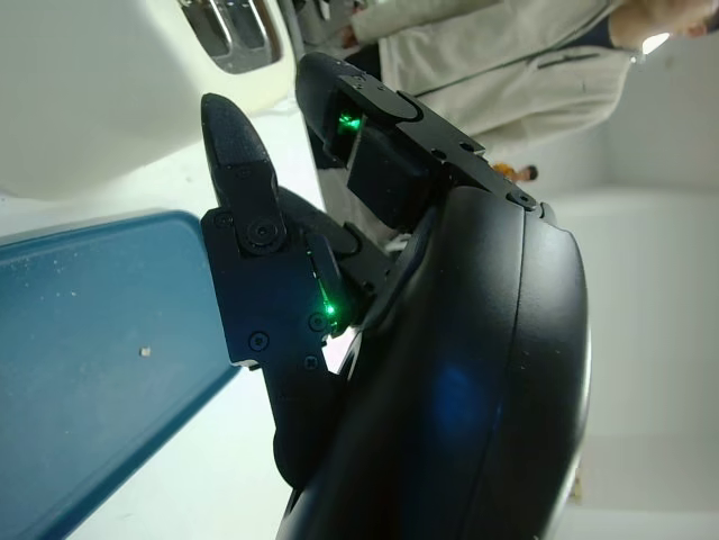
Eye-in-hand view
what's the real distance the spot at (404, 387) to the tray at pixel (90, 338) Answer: Roughly 0.255 m
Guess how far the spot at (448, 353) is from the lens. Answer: Roughly 0.054 m
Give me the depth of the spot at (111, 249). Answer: Roughly 0.250 m
